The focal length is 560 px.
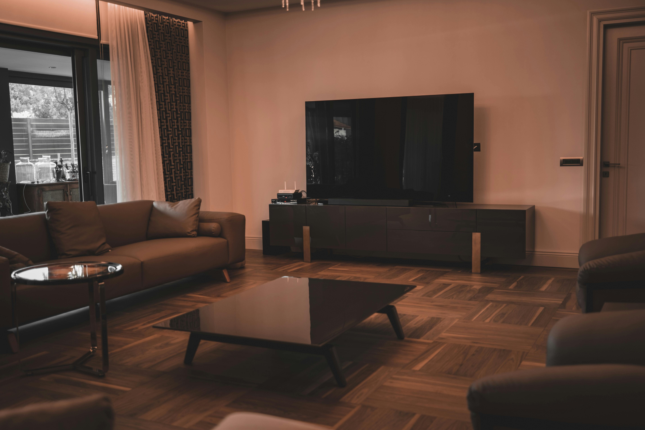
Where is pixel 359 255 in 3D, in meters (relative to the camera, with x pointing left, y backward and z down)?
(-0.40, -5.91, 0.43)

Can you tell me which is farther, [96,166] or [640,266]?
[96,166]

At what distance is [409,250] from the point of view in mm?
5180

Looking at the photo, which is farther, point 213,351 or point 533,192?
point 533,192

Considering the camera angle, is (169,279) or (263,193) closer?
(169,279)

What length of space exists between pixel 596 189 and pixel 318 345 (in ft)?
11.7

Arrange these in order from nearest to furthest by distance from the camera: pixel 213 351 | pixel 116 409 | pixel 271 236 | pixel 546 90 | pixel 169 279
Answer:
pixel 116 409 → pixel 213 351 → pixel 169 279 → pixel 546 90 → pixel 271 236

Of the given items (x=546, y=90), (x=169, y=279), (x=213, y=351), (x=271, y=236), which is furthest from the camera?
(x=271, y=236)

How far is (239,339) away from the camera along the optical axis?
8.07 ft

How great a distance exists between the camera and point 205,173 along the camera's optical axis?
20.1 feet

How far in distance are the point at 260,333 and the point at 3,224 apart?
7.11ft

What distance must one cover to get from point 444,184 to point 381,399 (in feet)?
10.3

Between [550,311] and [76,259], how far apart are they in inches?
125

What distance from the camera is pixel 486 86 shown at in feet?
17.0

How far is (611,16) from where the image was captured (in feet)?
15.3

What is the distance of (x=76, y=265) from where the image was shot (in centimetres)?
288

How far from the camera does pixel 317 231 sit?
5.61 meters

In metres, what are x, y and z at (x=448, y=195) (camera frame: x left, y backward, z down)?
(-1.17, -5.19, -0.19)

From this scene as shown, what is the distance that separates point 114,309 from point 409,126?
10.0 feet

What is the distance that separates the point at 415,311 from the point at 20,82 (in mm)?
3970

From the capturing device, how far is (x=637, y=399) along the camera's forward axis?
1.16 m

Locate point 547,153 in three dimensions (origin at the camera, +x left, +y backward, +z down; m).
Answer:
(-2.01, -5.01, -0.55)

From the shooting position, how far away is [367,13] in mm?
5617
